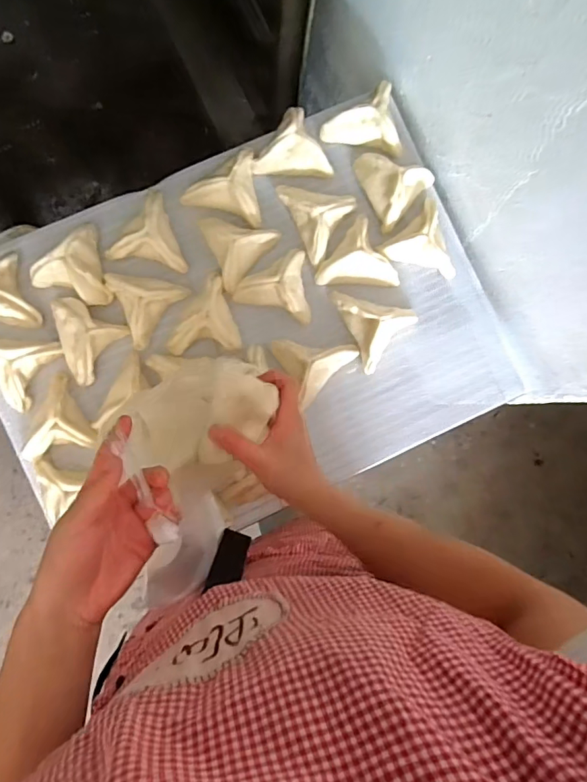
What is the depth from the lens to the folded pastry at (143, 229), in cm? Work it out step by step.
Edges: (105, 254), (182, 254)
True size parallel to the image plane ~ 10.5 cm
Size in pixels = 182 - 105 = 77 px
Focal length ~ 480 px
Distance = focal length * true size / size in pixels = 480 * 10.5 / 77 = 65.5 cm
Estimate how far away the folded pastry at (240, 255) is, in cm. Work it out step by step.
Edges: (203, 236), (280, 236)
True size parallel to the image plane ~ 10.6 cm
Size in pixels = 280 - 203 = 77 px
Distance = focal length * true size / size in pixels = 480 * 10.6 / 77 = 66.1 cm
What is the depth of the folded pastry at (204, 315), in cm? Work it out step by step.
Edges: (219, 275), (172, 355)
True size parallel to the image plane ~ 12.6 cm
Size in pixels = sqrt((219 - 172)**2 + (355 - 275)**2) = 93 px
Distance = focal length * true size / size in pixels = 480 * 12.6 / 93 = 65.0 cm
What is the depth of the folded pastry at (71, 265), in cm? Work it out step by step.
Edges: (29, 272), (103, 272)
True size parallel to the image plane ~ 9.8 cm
Size in pixels = 103 - 29 = 74 px
Distance = focal length * true size / size in pixels = 480 * 9.8 / 74 = 63.6 cm
